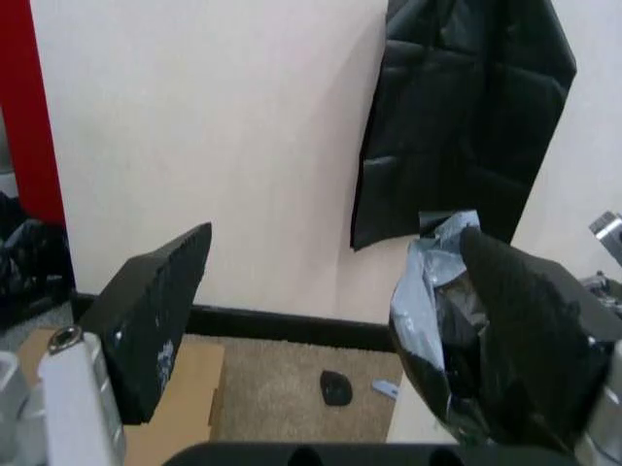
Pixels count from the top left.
The actual distance between the spot at pixel (603, 34) and the spot at pixel (254, 192) is close to 58.9 cm.
Measured in 3D, the distance from the spot at pixel (279, 369) to the spot at pixel (429, 92) is 44.7 cm.
Of the spot at pixel (514, 330) and the spot at pixel (279, 369), the one in front from the camera's view is the spot at pixel (514, 330).
In camera coordinates, the spot at pixel (429, 92) has a depth of 46.6 cm.
Seen from the camera, the spot at pixel (382, 91) lies at a depth of 43.3 cm.
The camera's distance to the spot at pixel (165, 347) comes out to 9.1 cm.
The spot at pixel (254, 192) lies at roughly 54.2 cm from the camera.
The estimated depth of the spot at pixel (603, 34) from the camera is 50.0 cm.
